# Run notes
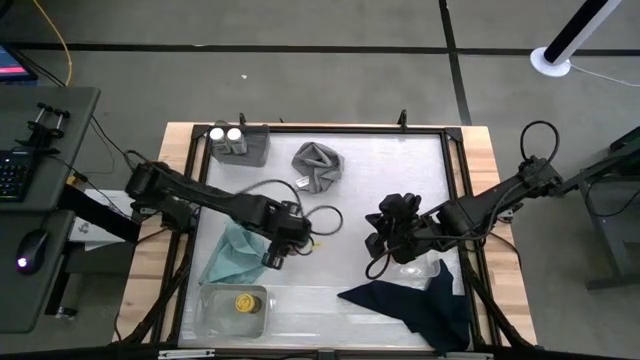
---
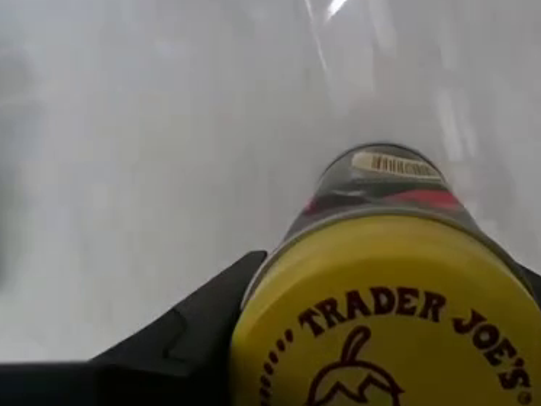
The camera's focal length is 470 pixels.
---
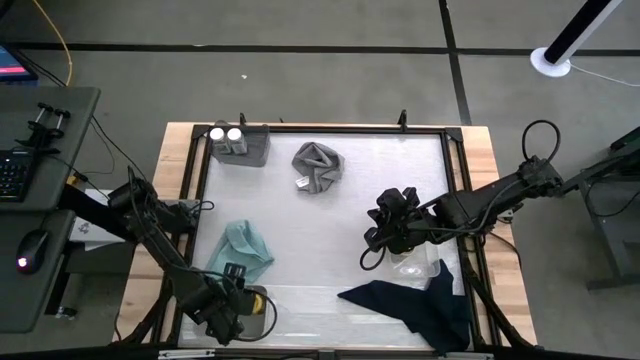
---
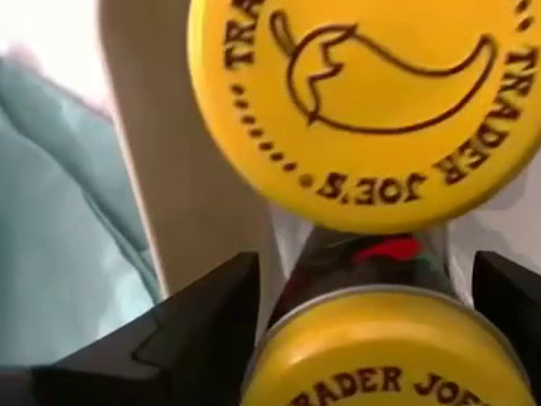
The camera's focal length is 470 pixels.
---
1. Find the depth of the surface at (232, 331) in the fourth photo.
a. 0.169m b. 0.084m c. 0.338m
b
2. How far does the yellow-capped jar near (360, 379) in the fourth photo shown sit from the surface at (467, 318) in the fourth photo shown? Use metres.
0.016m
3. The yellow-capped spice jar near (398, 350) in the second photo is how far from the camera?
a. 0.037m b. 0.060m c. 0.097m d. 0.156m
b
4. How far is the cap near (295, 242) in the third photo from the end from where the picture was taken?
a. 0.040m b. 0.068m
b
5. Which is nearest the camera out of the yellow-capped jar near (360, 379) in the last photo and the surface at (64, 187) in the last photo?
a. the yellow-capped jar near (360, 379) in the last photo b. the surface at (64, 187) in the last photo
a
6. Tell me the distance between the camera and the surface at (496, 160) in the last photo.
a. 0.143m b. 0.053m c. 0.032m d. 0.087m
b
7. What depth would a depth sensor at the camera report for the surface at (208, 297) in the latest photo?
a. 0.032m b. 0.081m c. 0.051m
b
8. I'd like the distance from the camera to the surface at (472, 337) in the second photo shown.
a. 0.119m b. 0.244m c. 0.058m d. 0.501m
c
